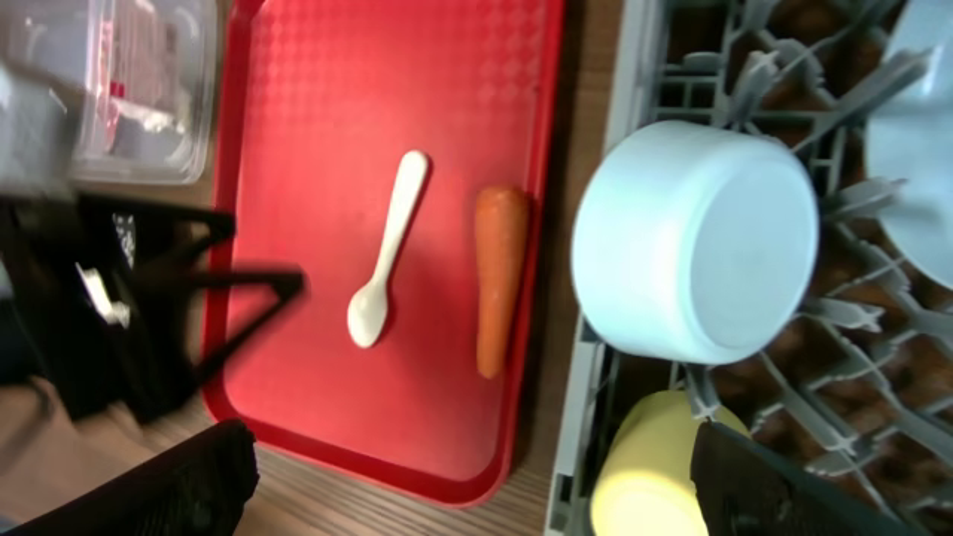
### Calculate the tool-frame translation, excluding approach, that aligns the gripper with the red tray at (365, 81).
Left 9 cm; up 5 cm

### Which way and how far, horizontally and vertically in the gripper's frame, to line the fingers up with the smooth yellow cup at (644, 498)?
Right 7 cm; down 11 cm

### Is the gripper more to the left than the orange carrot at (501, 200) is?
Yes

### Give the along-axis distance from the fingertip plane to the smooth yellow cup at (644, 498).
8 cm

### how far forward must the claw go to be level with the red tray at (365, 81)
34 cm

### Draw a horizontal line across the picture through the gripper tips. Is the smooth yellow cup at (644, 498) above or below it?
Below

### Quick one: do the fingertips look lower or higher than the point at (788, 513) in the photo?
Higher

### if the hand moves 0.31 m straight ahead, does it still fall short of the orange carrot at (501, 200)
No

